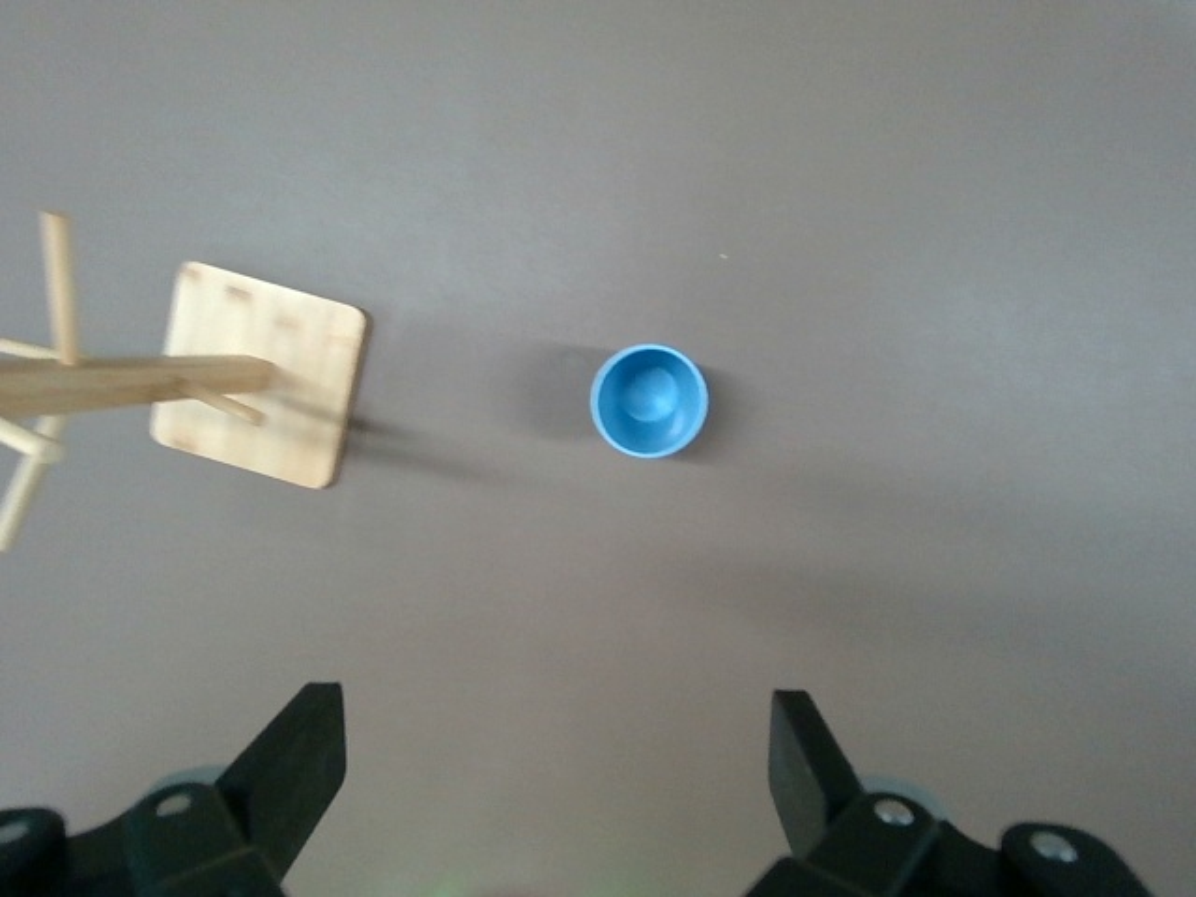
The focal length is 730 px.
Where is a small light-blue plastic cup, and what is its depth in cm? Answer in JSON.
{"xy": [649, 397], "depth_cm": 59.7}
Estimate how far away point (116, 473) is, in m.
0.634
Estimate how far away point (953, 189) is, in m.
0.572
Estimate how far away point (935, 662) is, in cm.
62.3
